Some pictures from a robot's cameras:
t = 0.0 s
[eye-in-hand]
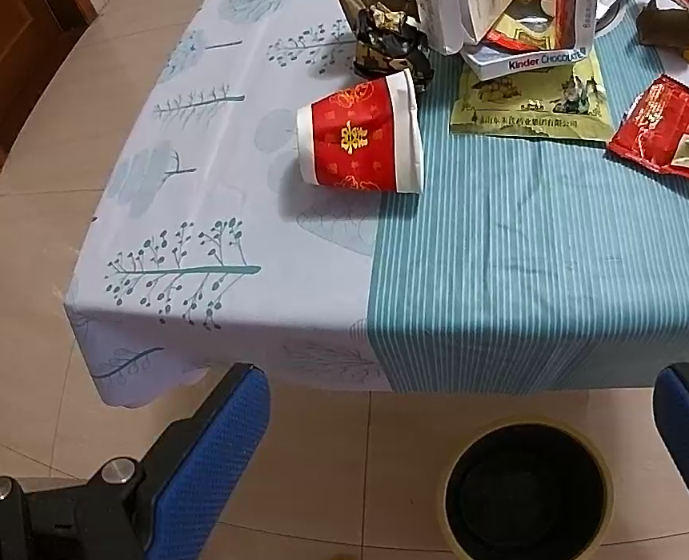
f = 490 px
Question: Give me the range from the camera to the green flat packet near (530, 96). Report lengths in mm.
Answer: ~307 millimeters.

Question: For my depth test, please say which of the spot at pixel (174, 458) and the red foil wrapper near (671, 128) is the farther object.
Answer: The red foil wrapper near (671, 128).

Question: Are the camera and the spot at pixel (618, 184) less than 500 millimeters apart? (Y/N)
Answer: Y.

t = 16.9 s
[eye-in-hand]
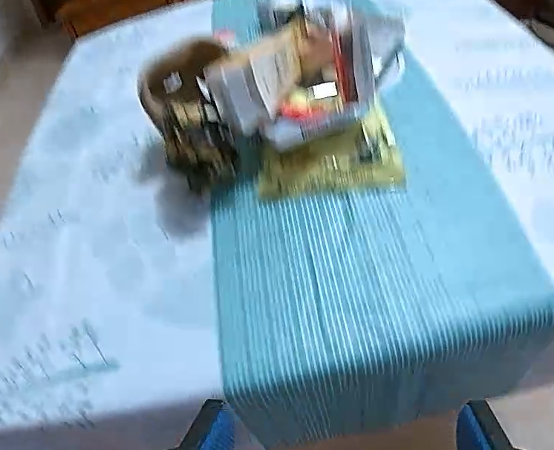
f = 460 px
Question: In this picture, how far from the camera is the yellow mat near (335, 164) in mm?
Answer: ~349 millimeters.

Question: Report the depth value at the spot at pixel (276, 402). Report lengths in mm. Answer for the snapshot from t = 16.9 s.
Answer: ~269 millimeters.

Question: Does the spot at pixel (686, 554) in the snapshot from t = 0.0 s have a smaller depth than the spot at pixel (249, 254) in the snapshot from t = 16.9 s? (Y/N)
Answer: N.

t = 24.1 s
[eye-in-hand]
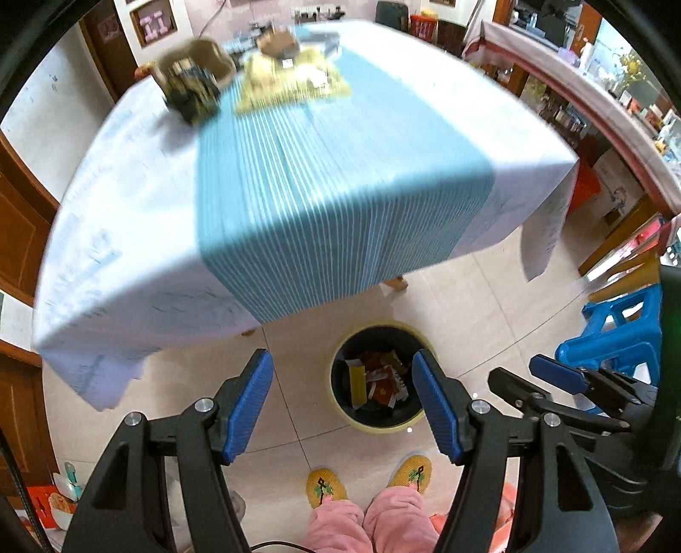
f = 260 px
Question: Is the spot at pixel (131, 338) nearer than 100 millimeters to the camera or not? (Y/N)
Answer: N.

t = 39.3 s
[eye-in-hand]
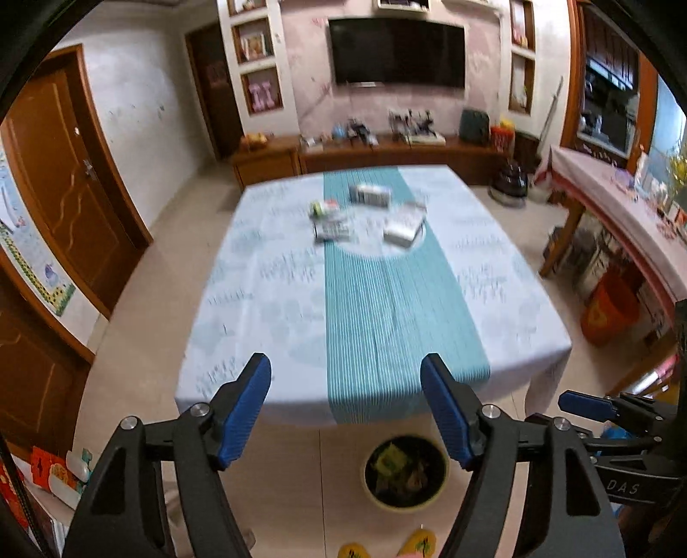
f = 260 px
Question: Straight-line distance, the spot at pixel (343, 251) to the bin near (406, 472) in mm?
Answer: ~659 millimeters.

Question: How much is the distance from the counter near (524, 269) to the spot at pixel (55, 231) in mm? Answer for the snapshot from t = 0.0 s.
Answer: ~1415 millimeters.

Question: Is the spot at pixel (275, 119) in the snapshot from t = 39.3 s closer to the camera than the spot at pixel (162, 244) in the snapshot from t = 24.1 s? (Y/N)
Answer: N.

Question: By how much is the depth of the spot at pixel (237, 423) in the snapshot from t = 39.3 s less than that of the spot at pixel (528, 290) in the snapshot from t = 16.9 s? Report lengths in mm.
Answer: 186 millimeters.

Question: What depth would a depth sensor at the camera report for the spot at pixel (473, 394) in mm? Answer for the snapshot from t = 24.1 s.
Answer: ~677 millimeters.

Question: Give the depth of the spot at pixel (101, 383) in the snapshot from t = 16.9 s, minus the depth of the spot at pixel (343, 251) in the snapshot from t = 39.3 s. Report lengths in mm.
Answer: -216 millimeters.

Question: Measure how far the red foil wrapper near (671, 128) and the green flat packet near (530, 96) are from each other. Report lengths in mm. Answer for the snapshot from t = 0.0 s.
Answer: ~106 millimeters.

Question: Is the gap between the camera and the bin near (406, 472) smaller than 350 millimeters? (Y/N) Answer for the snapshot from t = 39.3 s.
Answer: N.

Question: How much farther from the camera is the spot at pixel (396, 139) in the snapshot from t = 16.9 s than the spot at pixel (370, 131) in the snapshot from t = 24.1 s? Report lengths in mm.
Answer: 197 millimeters.

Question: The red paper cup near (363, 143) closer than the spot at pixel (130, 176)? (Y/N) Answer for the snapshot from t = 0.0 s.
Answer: Y.

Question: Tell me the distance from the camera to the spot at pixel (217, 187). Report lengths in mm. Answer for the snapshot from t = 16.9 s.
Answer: ~374 millimeters.

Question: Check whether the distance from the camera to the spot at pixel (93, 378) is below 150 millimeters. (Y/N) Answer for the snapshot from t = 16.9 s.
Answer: N.

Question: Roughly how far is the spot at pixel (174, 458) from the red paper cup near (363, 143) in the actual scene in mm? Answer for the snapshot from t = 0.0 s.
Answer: ~239 millimeters.

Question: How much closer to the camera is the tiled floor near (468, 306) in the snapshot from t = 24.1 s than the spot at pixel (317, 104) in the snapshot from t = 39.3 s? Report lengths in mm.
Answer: 920 millimeters.

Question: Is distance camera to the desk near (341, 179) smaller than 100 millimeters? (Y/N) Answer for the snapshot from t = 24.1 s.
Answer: N.

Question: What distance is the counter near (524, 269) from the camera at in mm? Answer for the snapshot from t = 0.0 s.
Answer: ~272 millimeters.

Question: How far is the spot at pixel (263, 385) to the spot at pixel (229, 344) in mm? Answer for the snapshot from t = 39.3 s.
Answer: ~312 millimeters.

